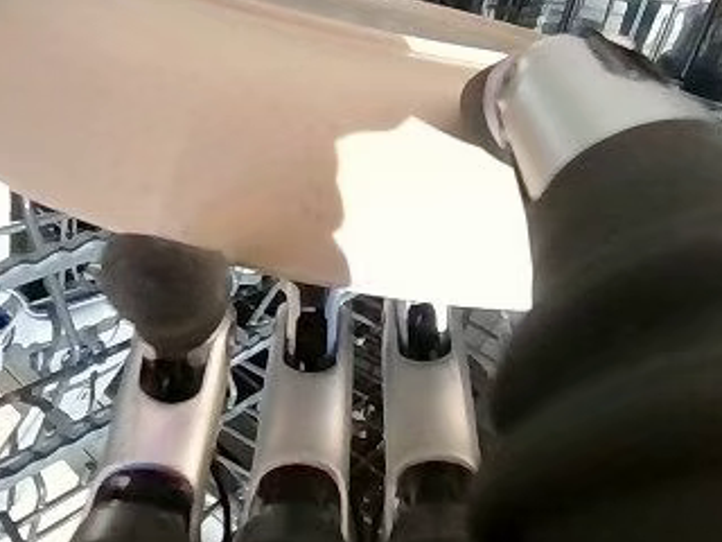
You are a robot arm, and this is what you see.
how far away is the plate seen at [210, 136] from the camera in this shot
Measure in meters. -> 0.105
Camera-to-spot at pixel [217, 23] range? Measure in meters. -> 0.107
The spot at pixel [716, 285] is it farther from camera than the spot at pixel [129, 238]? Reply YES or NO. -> NO.
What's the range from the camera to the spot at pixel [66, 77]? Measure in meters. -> 0.106
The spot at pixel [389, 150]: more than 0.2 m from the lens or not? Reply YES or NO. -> NO.
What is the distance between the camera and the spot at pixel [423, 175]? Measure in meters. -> 0.108
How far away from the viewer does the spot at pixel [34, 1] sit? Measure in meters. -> 0.107
